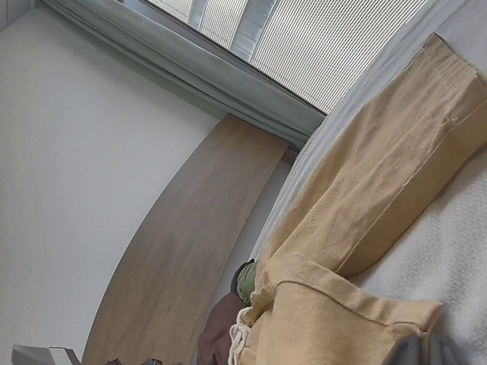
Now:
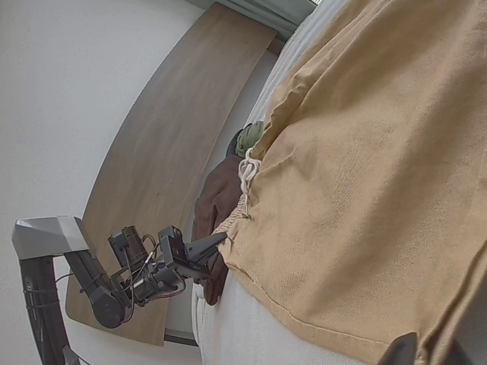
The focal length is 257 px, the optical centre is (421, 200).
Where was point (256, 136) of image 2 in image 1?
[252, 285]
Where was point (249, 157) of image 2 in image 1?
[240, 322]
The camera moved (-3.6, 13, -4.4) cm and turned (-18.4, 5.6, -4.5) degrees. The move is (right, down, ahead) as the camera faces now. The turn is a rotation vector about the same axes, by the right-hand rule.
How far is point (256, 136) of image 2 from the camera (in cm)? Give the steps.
Same point in image 1: (252, 285)
Lens distortion: too large to triangulate
Estimated depth ≈ 47.8 cm
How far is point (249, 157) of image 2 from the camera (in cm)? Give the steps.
Same point in image 1: (240, 322)
Lens distortion: too large to triangulate
Estimated depth ≈ 38.0 cm
